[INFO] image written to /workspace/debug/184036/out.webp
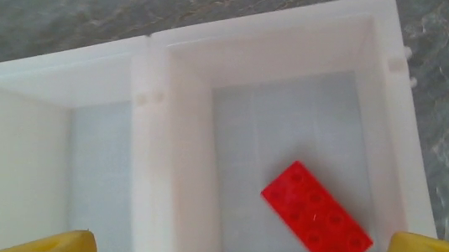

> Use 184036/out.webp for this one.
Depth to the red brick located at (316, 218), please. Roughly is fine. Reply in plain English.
The depth is 19 cm.
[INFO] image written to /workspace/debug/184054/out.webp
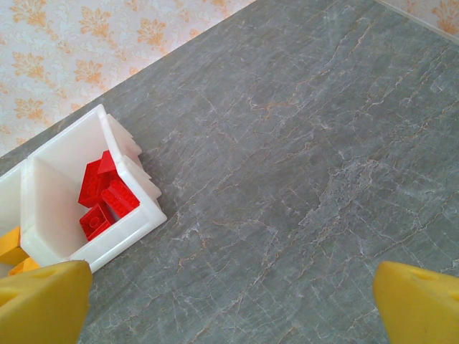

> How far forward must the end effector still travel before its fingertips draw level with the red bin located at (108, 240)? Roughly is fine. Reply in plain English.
Approx. 17 cm.
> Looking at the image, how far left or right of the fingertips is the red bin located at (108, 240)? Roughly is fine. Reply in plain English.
Something like 14 cm left.
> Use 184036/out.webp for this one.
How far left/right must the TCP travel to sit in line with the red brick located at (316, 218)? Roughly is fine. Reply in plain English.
Best guess: 4 cm right.
